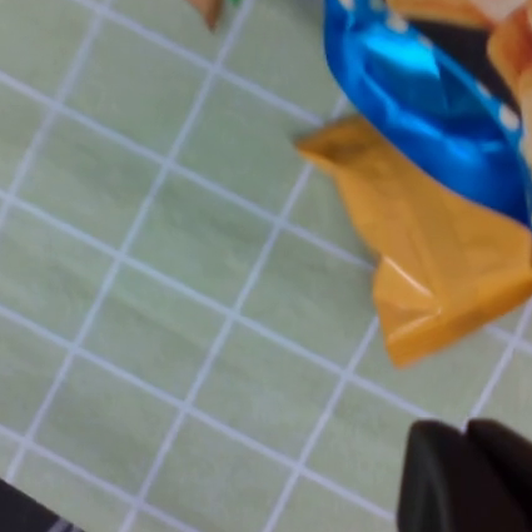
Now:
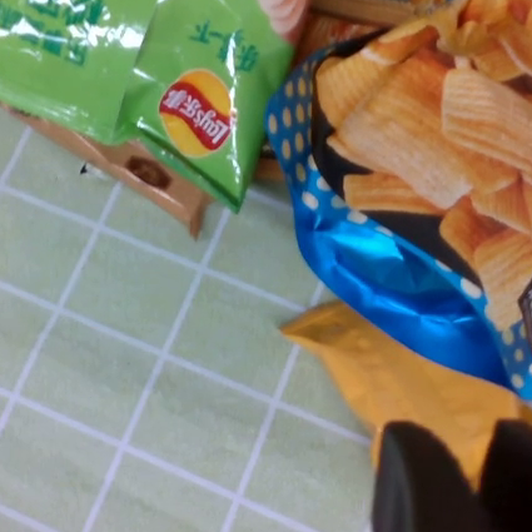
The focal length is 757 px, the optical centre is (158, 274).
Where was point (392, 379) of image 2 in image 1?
[406, 206]
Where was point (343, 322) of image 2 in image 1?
[363, 141]
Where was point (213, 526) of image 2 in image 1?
[205, 337]
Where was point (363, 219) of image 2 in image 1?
[404, 26]
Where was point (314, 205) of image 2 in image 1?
[349, 3]
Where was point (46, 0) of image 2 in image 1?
out of view
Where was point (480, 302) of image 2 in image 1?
[516, 133]
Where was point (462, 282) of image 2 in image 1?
[501, 109]
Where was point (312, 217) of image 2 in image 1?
[344, 16]
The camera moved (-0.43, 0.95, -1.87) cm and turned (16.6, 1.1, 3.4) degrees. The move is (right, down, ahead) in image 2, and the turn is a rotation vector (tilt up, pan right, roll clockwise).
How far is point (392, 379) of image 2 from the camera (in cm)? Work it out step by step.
In image 1: (406, 206)
Lens distortion: small
Corrected for the turn = (406, 206) rotated by (-16.6, -1.1, -3.4) degrees = (395, 413)
Parallax in y = 413 - 379 = 34 px
Pixels from centre = 413 - 274 = 139 px
Depth = (focal length · move down - pixels from centre · move ahead) / parallax = (757 · 0.95 - 139 · (-1.87)) / 34 = (719.15 - (-259.93)) / 34 = 979.08 / 34 = 28.8 cm
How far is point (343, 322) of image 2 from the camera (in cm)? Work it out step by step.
In image 1: (363, 141)
Lens distortion: small
Corrected for the turn = (363, 141) rotated by (-16.6, -1.1, -3.4) degrees = (344, 351)
Parallax in y = 351 - 322 = 29 px
Pixels from centre = 351 - 274 = 77 px
Depth = (focal length · move down - pixels from centre · move ahead) / parallax = (757 · 0.95 - 77 · (-1.87)) / 29 = (719.15 - (-143.99)) / 29 = 863.14 / 29 = 29.8 cm
